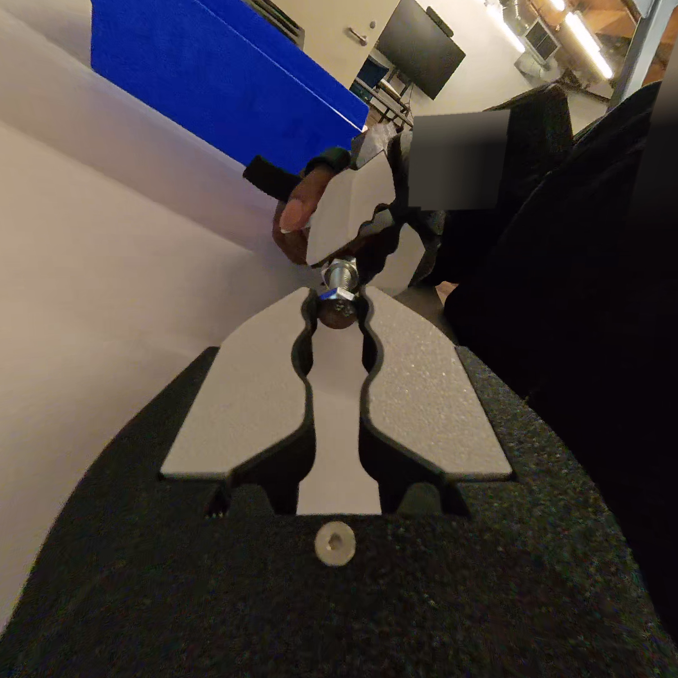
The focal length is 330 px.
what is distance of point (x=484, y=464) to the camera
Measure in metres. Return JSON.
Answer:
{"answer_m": 0.067}
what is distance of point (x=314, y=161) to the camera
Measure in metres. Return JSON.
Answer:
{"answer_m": 0.196}
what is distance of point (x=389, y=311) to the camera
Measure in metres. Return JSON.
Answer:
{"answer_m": 0.112}
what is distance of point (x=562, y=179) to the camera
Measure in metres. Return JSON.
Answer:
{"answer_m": 0.310}
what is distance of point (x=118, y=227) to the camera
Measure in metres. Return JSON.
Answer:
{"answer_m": 0.201}
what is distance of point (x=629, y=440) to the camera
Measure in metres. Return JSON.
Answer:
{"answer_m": 0.222}
